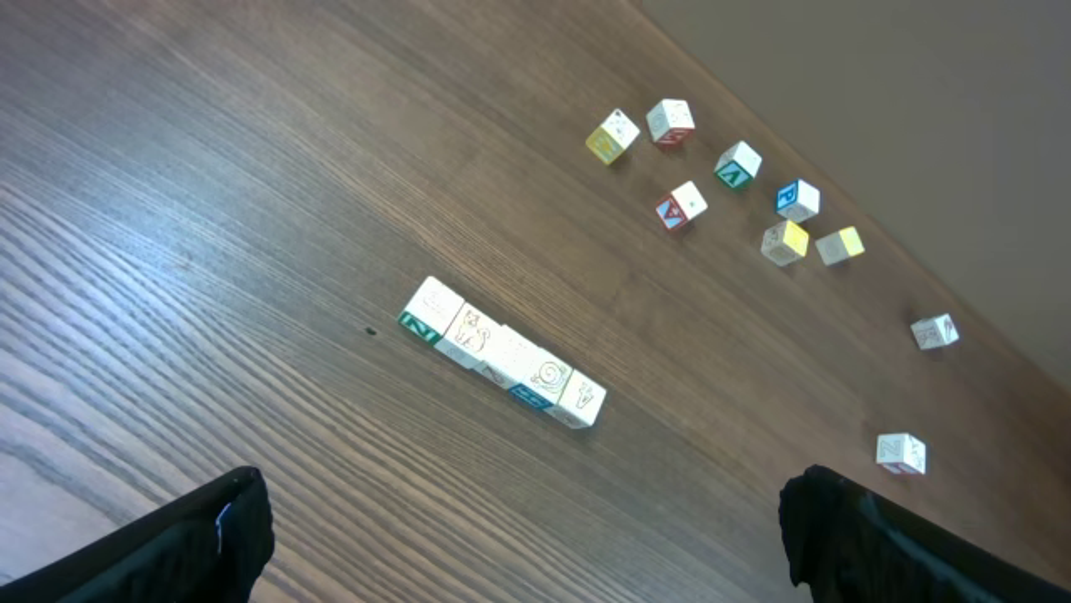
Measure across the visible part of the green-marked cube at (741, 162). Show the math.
Actual span ≈ 4.1 cm
Endpoints: (723, 181), (754, 150)
Span in the image = √((754 - 723)² + (181 - 150)²) = 44 px
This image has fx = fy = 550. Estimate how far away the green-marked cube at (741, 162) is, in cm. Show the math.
Depth = focal length × actual span / span in the image = 550 × 4.1 / 44 = 51.2 cm
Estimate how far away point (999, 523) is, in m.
0.586
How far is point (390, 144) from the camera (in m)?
0.405
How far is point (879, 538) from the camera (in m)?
0.073
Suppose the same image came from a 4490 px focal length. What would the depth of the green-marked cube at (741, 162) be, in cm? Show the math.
Depth = focal length × actual span / span in the image = 4490 × 4.1 / 44 = 418.4 cm
